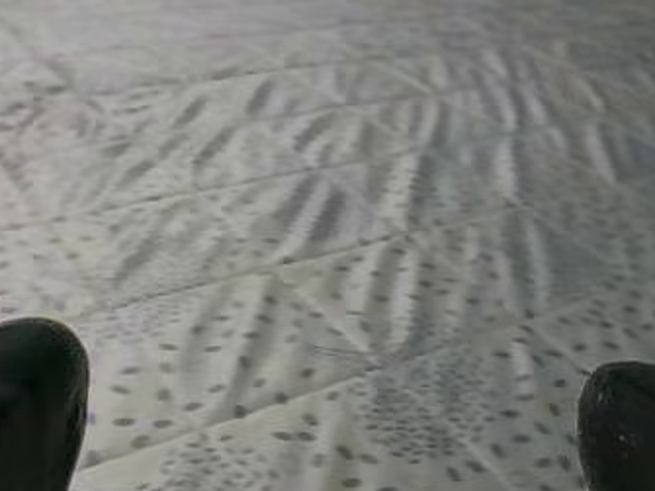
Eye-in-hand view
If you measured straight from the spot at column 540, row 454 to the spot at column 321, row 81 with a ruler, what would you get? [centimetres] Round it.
Best guess: 45 cm.
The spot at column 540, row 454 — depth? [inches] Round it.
Somewhere near 14 in.
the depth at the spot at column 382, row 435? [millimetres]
Around 345 mm.
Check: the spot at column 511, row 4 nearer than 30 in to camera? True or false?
False.
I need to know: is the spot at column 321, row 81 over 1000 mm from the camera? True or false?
False.
